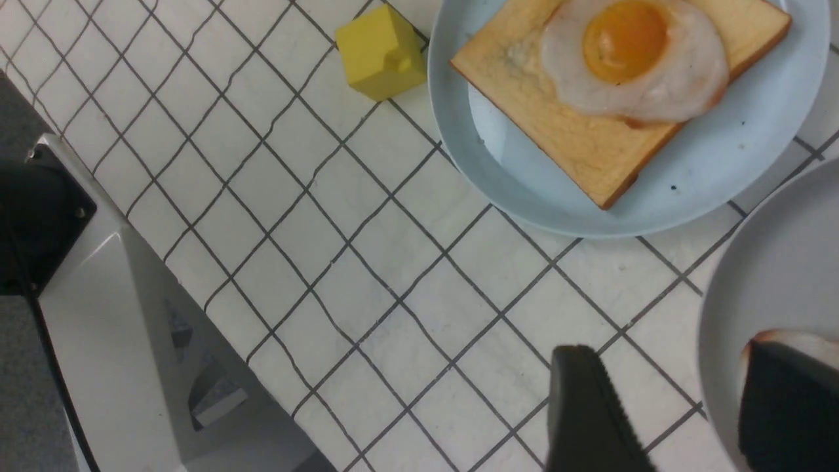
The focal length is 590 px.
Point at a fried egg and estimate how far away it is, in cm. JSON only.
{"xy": [633, 53], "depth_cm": 28.0}
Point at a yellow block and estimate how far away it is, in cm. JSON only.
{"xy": [377, 40], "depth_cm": 32.6}
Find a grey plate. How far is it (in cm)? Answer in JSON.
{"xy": [773, 290], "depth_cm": 27.2}
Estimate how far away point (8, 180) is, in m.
0.418
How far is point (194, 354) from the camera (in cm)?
51.3
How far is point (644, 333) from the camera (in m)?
0.295
